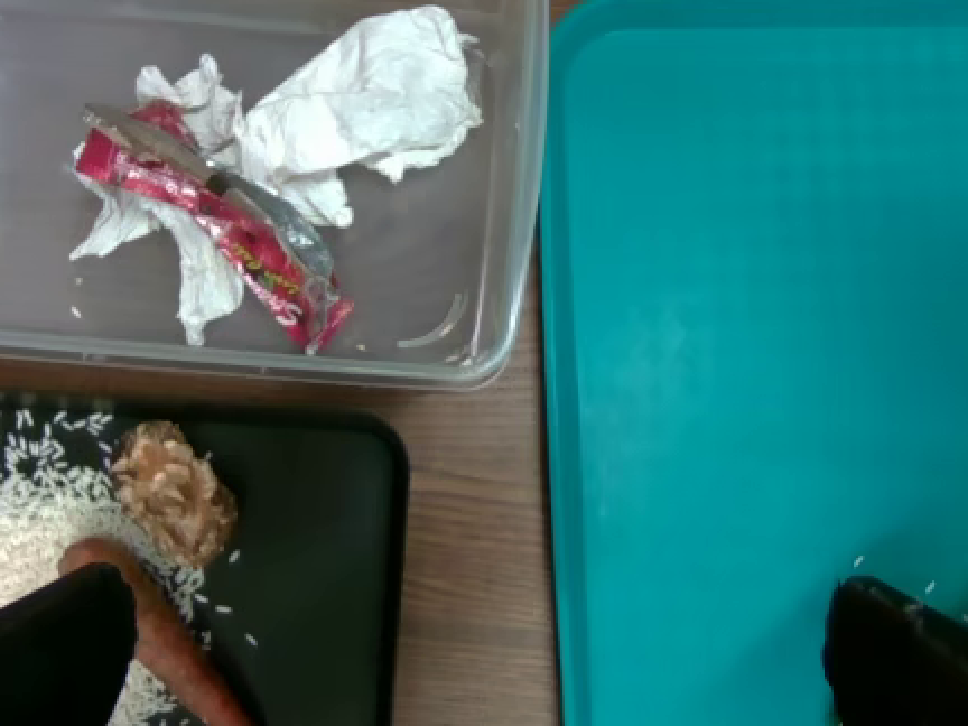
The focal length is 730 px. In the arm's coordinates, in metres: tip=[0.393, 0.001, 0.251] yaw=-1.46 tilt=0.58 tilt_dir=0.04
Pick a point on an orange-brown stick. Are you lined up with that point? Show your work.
Orange-brown stick: at (169, 650)
Spot straight below the gripper: (452, 485)
Offset right in the image ≈ -0.122 m
Offset up in the image ≈ -0.071 m
Image right, in the arm's axes = (cos(yaw), sin(yaw)) = (cos(-1.46), sin(-1.46)) = (0.111, -0.994)
Image up, in the arm's axes = (-sin(yaw), cos(yaw)) = (0.994, 0.111)
Move = offset right · image right + offset up · image up = -0.122 · (0.111, -0.994) + (-0.071) · (0.994, 0.111) = (-0.084, 0.113) m
Target = tip + move = (0.393, 0.001) + (-0.084, 0.113) = (0.309, 0.114) m
Distance to move = √((-0.084)² + 0.113²) = 0.141 m
Lined up (within 0.02 m)? 0.141 ≥ 0.02, so no
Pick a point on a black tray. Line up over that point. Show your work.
Black tray: at (312, 467)
Spot straight below the gripper: (452, 485)
Offset right in the image ≈ -0.067 m
Offset up in the image ≈ 0.007 m
Image right, in the arm's axes = (cos(yaw), sin(yaw)) = (cos(-1.46), sin(-1.46)) = (0.111, -0.994)
Image up, in the arm's axes = (-sin(yaw), cos(yaw)) = (0.994, 0.111)
Move = offset right · image right + offset up · image up = -0.067 · (0.111, -0.994) + 0.007 · (0.994, 0.111) = (0.000, 0.067) m
Target = tip + move = (0.393, 0.001) + (0.000, 0.067) = (0.393, 0.068) m
Distance to move = √(0.000² + 0.067²) = 0.067 m
Lined up before the move (within 0.02 m)? 0.067 ≥ 0.02, so no
